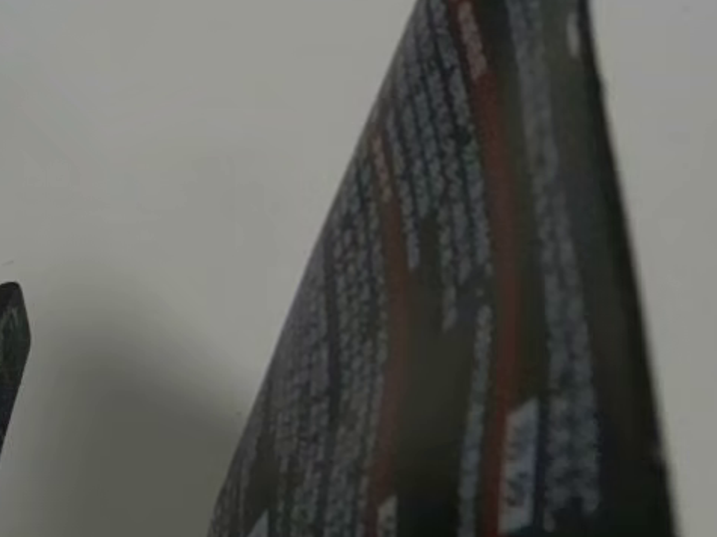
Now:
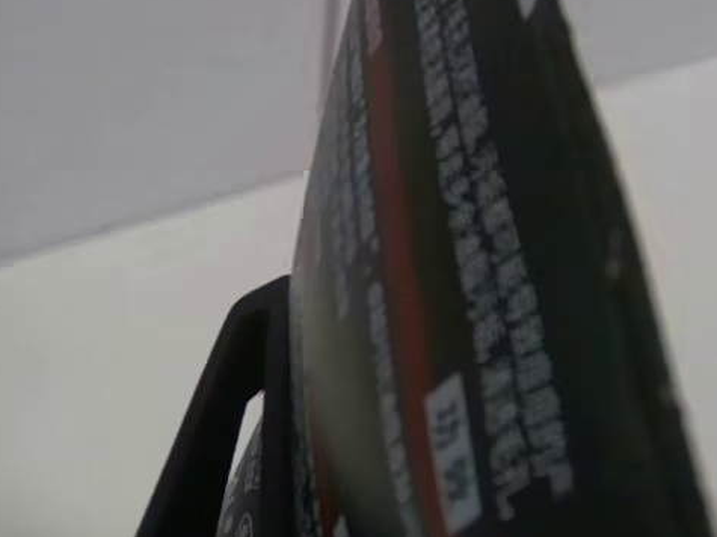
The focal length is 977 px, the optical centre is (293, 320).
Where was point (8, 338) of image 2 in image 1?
out of view
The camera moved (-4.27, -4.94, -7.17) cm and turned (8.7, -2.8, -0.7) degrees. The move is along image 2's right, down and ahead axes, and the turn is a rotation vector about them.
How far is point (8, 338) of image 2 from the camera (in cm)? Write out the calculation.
Same point in image 1: out of view, so can't triangulate
Estimated depth: about 33.0 cm
